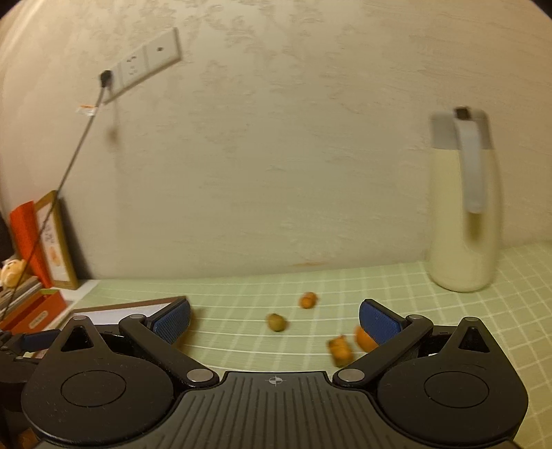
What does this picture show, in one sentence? Black gripper fingers reach over a table where a few small round items lie, with a tall cream jug to the right and a pale wall behind.
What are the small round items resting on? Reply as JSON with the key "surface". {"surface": "table with a checked covering"}
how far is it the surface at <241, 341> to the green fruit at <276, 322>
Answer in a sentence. The distance is about 6.0 cm.
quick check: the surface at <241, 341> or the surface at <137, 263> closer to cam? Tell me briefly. the surface at <241, 341>
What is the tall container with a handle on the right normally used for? It is normally used for holding and pouring drinks.
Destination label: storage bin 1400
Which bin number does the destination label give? Bin 1400
